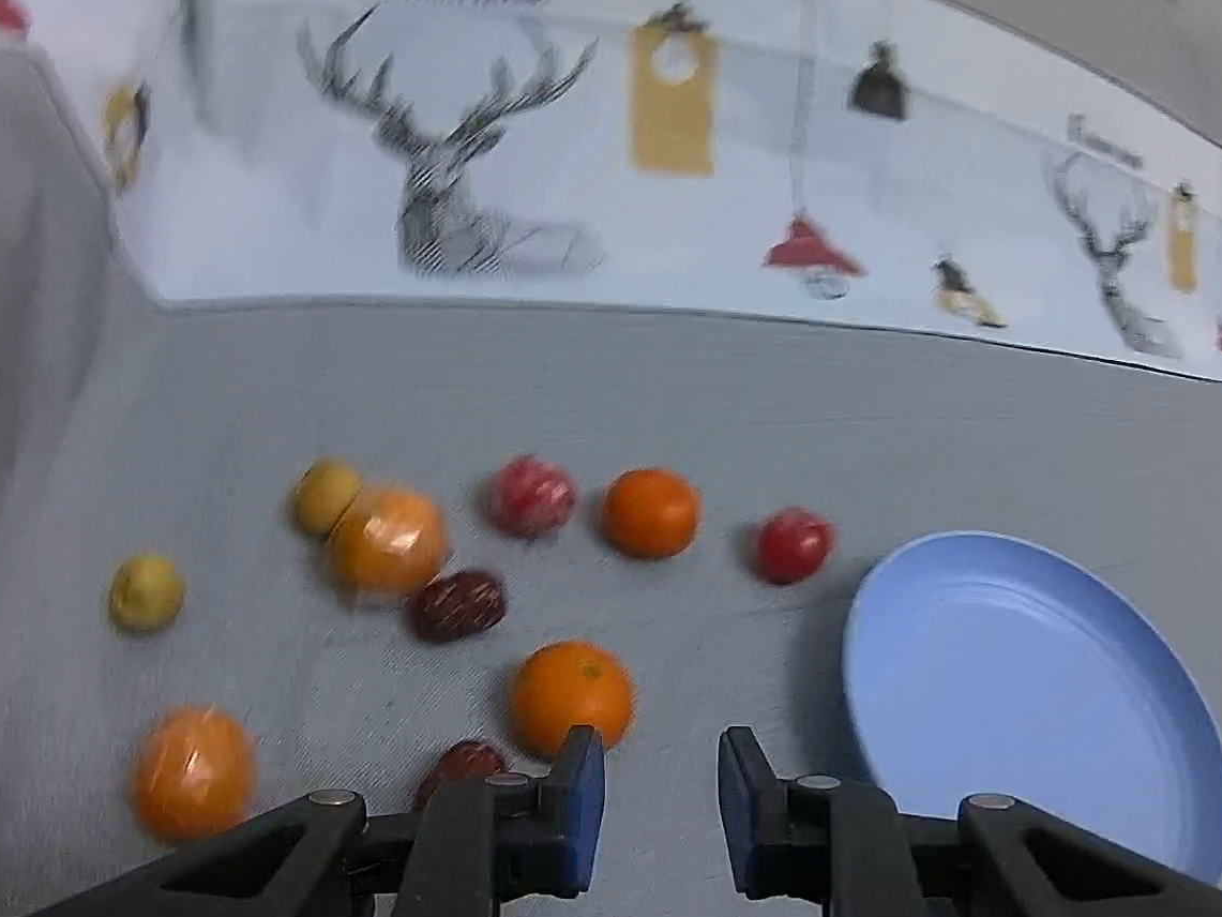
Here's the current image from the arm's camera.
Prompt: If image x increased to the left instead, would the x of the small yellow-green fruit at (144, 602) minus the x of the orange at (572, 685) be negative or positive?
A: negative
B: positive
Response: B

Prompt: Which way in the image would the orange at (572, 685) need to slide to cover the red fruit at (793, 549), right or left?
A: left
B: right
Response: B

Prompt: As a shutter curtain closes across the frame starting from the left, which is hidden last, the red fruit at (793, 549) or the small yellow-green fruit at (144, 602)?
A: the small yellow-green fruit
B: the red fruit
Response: B

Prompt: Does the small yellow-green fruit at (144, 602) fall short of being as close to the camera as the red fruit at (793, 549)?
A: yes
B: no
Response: B

